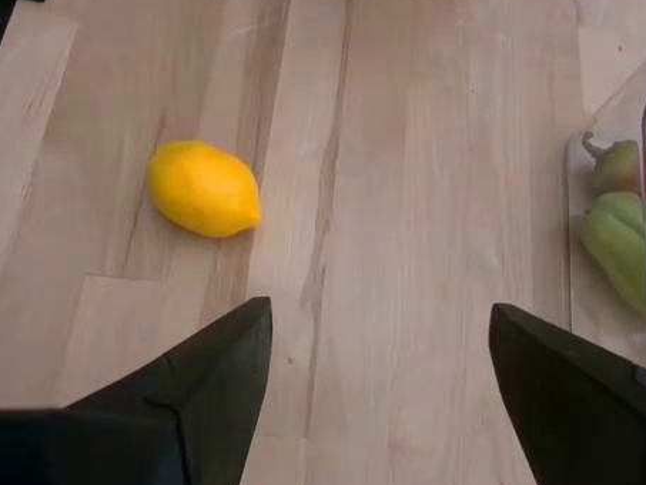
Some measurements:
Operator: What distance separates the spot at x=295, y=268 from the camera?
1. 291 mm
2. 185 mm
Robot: 1
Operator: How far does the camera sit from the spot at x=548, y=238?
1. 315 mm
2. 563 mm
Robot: 1
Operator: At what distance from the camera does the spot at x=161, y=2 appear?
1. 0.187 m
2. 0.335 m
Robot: 2
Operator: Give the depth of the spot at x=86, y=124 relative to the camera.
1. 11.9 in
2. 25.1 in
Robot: 1
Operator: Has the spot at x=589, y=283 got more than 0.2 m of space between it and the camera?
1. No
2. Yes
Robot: 2
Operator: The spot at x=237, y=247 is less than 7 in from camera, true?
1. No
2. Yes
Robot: 1
